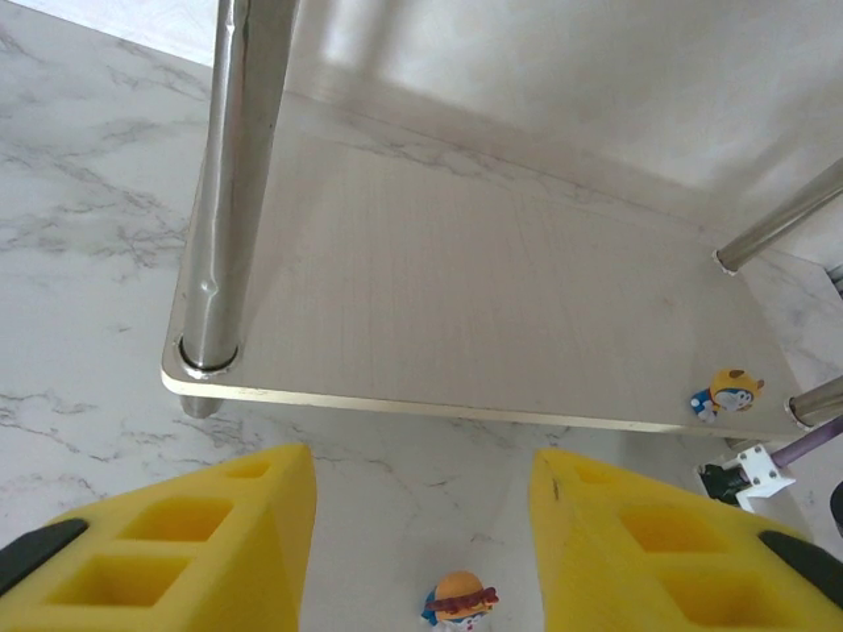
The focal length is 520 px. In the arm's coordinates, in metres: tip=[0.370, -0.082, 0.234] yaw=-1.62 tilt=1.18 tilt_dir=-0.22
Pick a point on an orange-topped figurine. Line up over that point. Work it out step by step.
Orange-topped figurine: at (457, 602)
Going straight down, the gripper lands at: (250, 605)
Gap right in the image ≈ 0.097 m
Gap up in the image ≈ 0.004 m
Image right, in the arm's axes = (cos(yaw), sin(yaw)) = (cos(-1.62), sin(-1.62)) = (-0.049, -0.999)
Image up, in the arm's axes = (-sin(yaw), cos(yaw)) = (0.999, -0.049)
Move = gap right × image right + gap up × image up = 0.097 × (-0.049, -0.999) + 0.004 × (0.999, -0.049) = (-0.001, -0.097) m
New position = tip + move = (0.370, -0.082) + (-0.001, -0.097) = (0.369, -0.179) m
Distance to move = √((-0.001)² + (-0.097)²) = 0.097 m
Lined up already (within 0.02 m)? 0.097 ≥ 0.02, so no
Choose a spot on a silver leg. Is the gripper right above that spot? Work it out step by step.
Silver leg: at (253, 26)
Going straight down, the gripper lands at: (250, 605)
Gap right in the image ≈ -0.056 m
Gap up in the image ≈ 0.116 m
Image right, in the arm's axes = (cos(yaw), sin(yaw)) = (cos(-1.62), sin(-1.62)) = (-0.049, -0.999)
Image up, in the arm's axes = (-sin(yaw), cos(yaw)) = (0.999, -0.049)
Move = gap right × image right + gap up × image up = -0.056 × (-0.049, -0.999) + 0.116 × (0.999, -0.049) = (0.119, 0.050) m
New position = tip + move = (0.370, -0.082) + (0.119, 0.050) = (0.489, -0.032) m
Distance to move = √(0.119² + 0.050²) = 0.129 m
Lined up (within 0.02 m)? 0.129 ≥ 0.02, so no
